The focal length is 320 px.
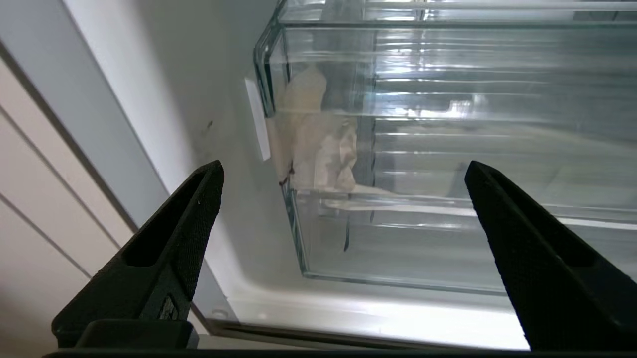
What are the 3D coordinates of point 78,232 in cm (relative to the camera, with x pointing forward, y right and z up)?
(20.9, -15.5, -3.6)

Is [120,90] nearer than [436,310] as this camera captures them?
Yes

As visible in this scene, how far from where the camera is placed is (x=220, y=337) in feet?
0.769

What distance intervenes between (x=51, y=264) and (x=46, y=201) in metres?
0.096

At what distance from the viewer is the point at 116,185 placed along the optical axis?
14.4 cm

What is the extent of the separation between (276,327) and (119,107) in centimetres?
18.1

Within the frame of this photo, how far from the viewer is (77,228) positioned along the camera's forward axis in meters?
0.205

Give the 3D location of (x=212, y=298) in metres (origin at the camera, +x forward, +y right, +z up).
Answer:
(0.218, -0.072, -0.082)

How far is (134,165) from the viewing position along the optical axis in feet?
0.445

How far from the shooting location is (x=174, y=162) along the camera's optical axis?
0.441ft

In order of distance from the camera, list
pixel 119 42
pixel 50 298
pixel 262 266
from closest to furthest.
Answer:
1. pixel 119 42
2. pixel 262 266
3. pixel 50 298

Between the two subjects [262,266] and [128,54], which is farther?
[262,266]

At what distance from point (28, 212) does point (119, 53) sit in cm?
15.8

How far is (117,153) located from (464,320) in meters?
0.219

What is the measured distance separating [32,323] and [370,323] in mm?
375

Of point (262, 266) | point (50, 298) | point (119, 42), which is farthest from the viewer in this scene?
point (50, 298)

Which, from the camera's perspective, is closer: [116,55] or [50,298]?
[116,55]

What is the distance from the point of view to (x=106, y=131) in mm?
125

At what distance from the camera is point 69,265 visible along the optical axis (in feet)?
0.804

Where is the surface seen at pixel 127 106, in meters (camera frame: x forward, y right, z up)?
(0.117, -0.069, 0.025)

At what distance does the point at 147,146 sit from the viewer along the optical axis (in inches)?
5.09

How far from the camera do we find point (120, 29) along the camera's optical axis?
99mm

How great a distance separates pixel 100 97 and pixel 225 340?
0.615 ft
